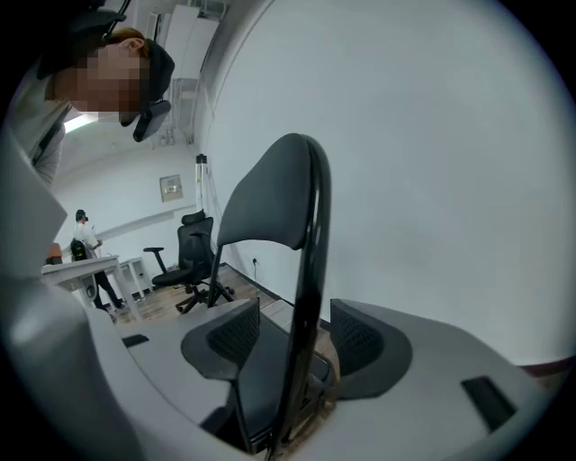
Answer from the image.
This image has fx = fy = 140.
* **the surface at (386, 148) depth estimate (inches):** 11.3
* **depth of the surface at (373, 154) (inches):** 12.6
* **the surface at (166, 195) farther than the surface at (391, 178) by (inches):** 74.8
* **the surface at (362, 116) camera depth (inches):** 11.7
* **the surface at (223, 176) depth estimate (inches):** 54.4
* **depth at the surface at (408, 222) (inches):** 12.0
